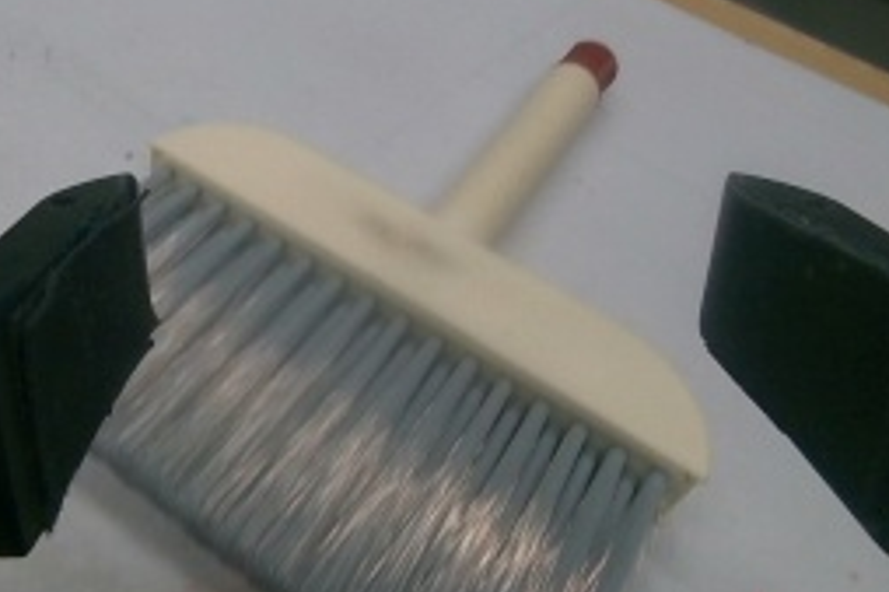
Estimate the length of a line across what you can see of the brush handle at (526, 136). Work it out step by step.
Real size ~ 2.0 cm
Edges: (510, 123), (556, 159)
Size in the image = sqrt((556 - 510)**2 + (159 - 123)**2) = 58 px
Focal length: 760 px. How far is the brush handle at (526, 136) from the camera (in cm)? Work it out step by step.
Distance = focal length * real size / size in the image = 760 * 2.0 / 58 = 26.2 cm
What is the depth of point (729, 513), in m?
0.187
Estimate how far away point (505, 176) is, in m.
0.240
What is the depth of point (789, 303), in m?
0.083
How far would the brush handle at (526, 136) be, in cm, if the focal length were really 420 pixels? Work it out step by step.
Distance = focal length * real size / size in the image = 420 * 2.0 / 58 = 14.5 cm
